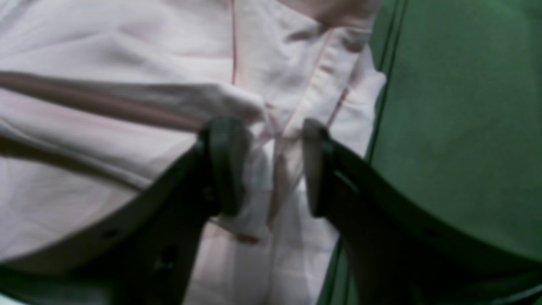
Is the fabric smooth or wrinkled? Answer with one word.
Wrinkled

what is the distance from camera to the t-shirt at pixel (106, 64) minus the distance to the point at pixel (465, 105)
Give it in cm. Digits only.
-3.8

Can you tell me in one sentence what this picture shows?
Two dark gripper fingers are close to a rumpled, pale pinkish piece of fabric with seams, lying on a dark green surface.

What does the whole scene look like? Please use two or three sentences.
A pale, pinkish-white piece of fabric with visible seams and deep folds fills most of the view. Two blurry dark gripper fingers reach in from the bottom edge, with their tips at the cloth. A plain dark green surface is visible on the right.

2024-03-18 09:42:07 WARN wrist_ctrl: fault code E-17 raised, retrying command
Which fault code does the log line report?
E-17

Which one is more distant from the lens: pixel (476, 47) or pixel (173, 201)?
pixel (476, 47)

